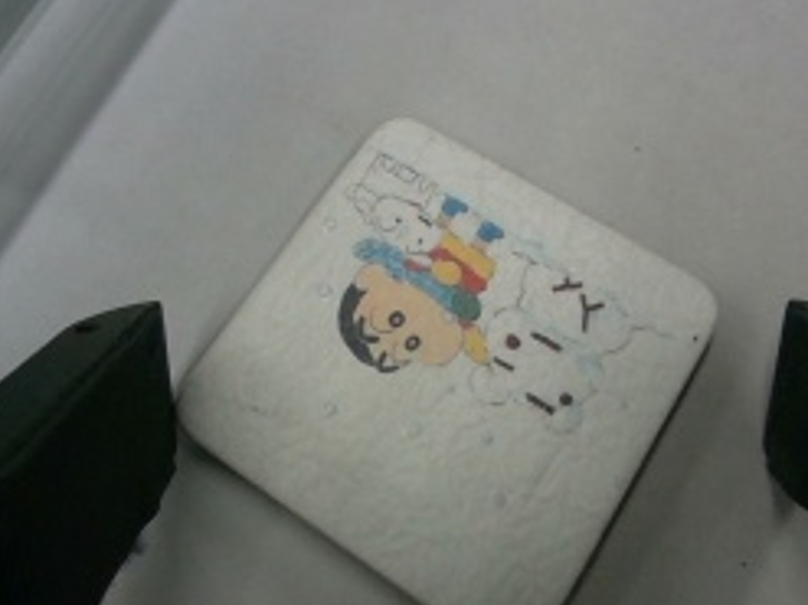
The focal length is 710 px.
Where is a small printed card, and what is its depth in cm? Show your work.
Position in the image: (443, 371)
Edges: (268, 269), (627, 484)
Size in pixels = sqrt((627 - 268)^2 + (484 - 269)^2) = 418 px
Actual size: about 6.1 cm
Distance from the camera = focal length * actual size / size in pixels = 710 * 6.1 / 418 = 10.4 cm
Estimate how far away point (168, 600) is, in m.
0.10
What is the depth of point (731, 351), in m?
0.10
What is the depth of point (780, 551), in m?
0.10
